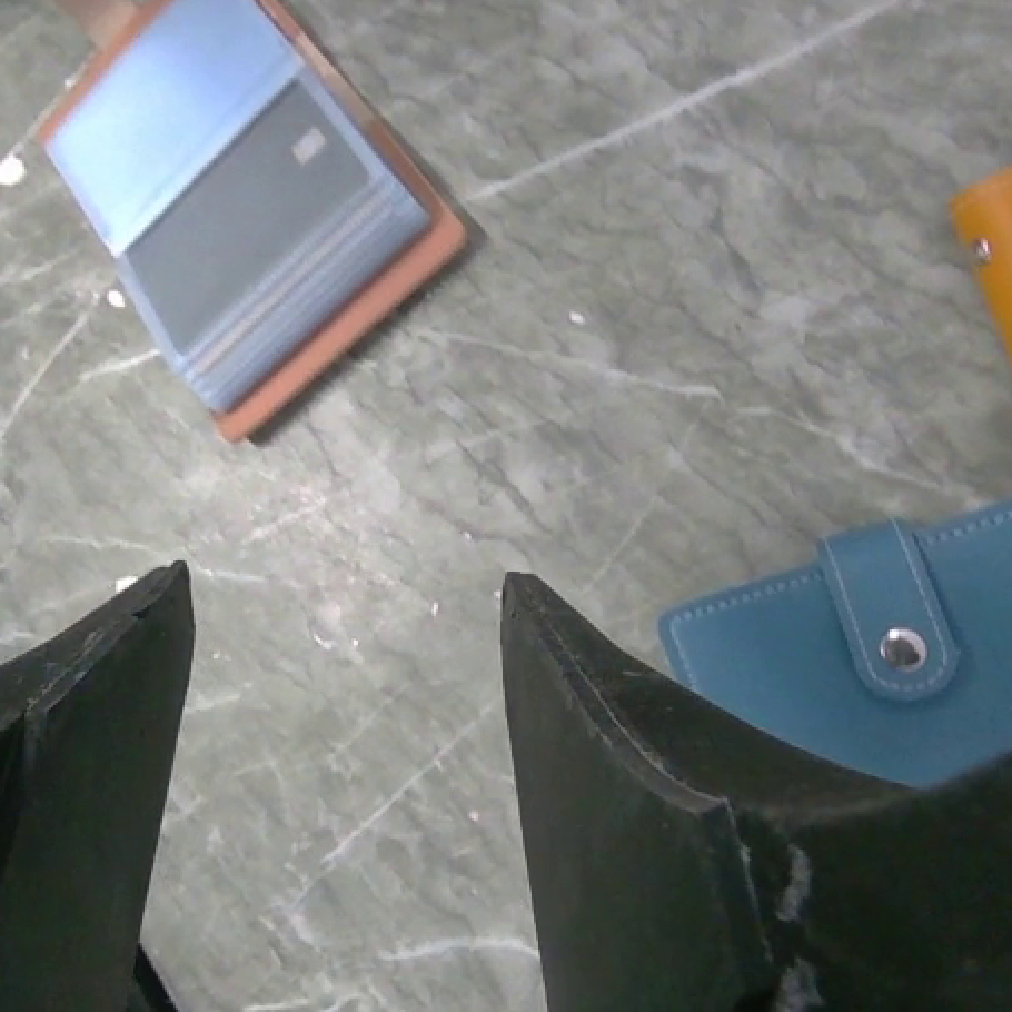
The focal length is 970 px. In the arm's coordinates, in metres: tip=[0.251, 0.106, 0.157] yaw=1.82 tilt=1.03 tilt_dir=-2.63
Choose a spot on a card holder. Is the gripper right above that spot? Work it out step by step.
Card holder: at (966, 643)
Where the gripper would land: (564, 585)
Offset right in the picture ≈ 0.099 m
Offset up in the picture ≈ -0.013 m
Picture right, in the arm's axes = (cos(yaw), sin(yaw)) = (cos(1.82), sin(1.82)) = (-0.247, 0.969)
Picture up, in the arm's axes = (-sin(yaw), cos(yaw)) = (-0.969, -0.247)
Move = offset right × picture right + offset up × picture up = 0.099 × (-0.247, 0.969) + (-0.013) × (-0.969, -0.247) = (-0.012, 0.099) m
Target = tip + move = (0.251, 0.106) + (-0.012, 0.099) = (0.239, 0.205) m
Distance to move = √((-0.012)² + 0.099²) = 0.100 m
Lined up (within 0.02 m)? 0.100 ≥ 0.02, so no
